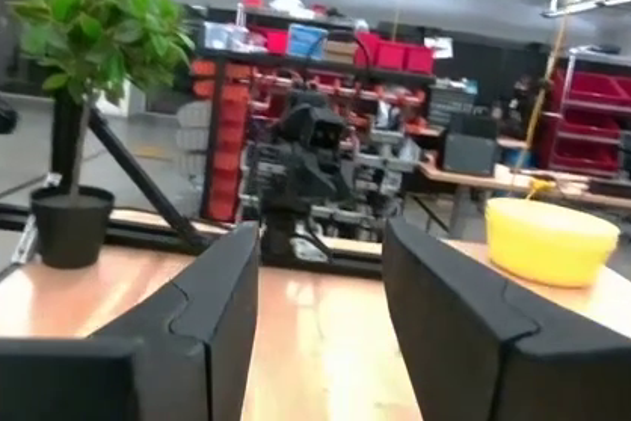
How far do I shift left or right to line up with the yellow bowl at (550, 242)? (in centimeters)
25 centimeters right or so.
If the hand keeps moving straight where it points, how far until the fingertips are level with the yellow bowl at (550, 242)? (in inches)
Still 12 inches.
